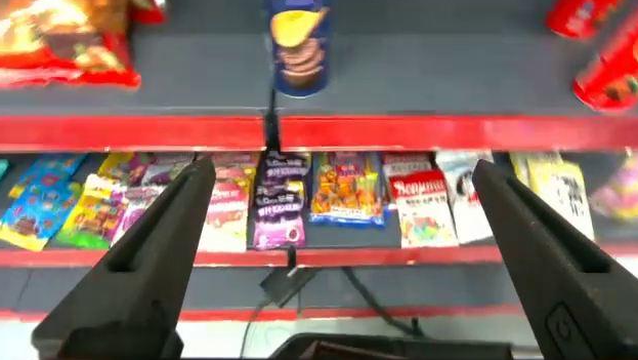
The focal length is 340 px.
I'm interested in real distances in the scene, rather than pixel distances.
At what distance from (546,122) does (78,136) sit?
528mm

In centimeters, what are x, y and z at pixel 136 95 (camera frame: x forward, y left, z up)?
(38.5, 20.8, 9.6)

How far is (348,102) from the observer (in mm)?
377

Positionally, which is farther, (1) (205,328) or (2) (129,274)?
(1) (205,328)

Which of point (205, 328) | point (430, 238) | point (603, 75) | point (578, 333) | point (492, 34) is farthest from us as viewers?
point (205, 328)

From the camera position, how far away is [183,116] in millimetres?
370

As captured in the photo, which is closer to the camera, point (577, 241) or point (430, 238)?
point (577, 241)

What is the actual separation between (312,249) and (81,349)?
0.666 meters

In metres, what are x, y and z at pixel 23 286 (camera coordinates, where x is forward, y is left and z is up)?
(1.056, 0.929, -0.335)

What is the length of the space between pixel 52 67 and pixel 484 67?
1.663ft

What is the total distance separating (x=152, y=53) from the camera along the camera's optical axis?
42.2 centimetres

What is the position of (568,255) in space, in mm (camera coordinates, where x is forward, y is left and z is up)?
(85, -64, -19)

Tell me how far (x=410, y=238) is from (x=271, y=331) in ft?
1.930

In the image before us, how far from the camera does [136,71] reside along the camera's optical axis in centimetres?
40.6

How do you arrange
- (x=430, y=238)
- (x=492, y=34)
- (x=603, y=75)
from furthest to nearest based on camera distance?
(x=430, y=238) > (x=492, y=34) > (x=603, y=75)

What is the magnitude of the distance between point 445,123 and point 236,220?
50.0cm

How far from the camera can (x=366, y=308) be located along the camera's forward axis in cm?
103.8

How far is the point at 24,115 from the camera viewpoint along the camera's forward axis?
37.0cm

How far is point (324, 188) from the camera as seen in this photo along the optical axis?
750 millimetres

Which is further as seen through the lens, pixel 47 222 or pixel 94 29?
pixel 47 222

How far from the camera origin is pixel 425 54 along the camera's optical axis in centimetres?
42.6

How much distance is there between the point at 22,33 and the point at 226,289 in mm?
819

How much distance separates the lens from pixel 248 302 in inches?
39.73
